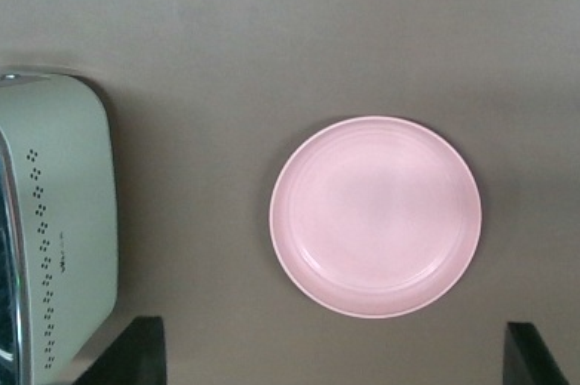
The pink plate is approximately 0.20 m in width.
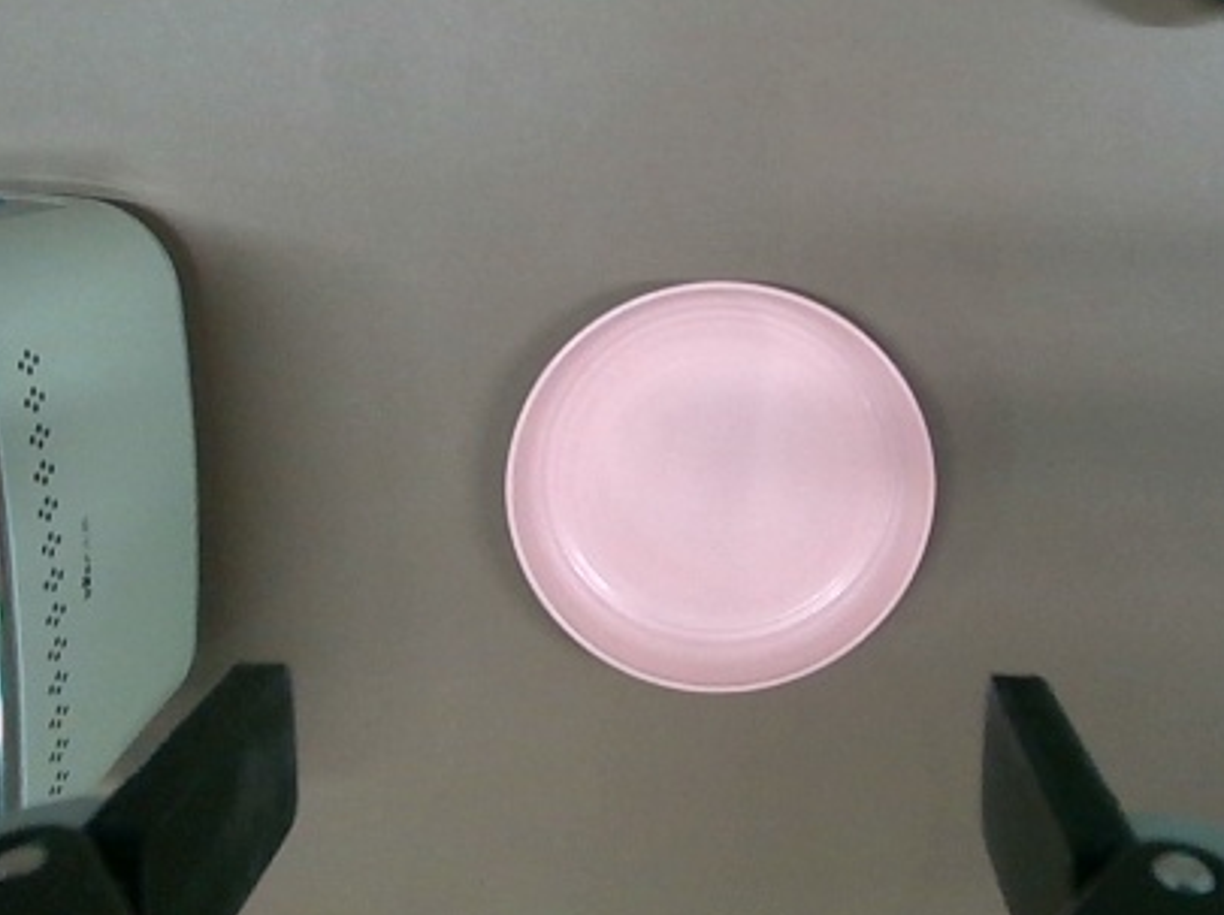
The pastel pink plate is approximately 0.20 m in width.
